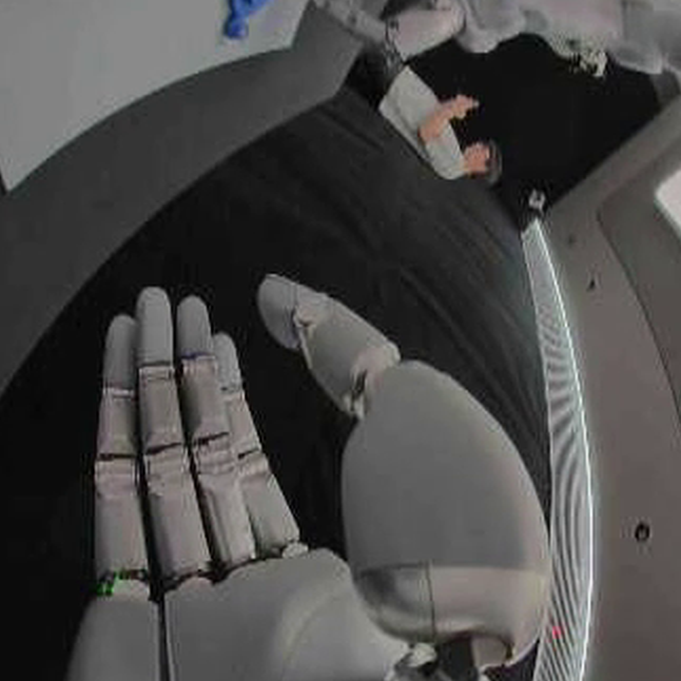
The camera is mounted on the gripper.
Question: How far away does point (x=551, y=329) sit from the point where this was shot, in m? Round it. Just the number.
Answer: 1.91

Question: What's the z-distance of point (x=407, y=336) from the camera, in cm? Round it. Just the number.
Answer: 105

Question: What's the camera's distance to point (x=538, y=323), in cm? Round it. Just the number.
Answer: 205

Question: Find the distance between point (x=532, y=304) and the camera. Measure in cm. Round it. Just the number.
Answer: 215

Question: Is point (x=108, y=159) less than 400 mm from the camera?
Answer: Yes.

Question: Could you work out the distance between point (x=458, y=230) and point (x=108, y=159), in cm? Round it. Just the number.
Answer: 185

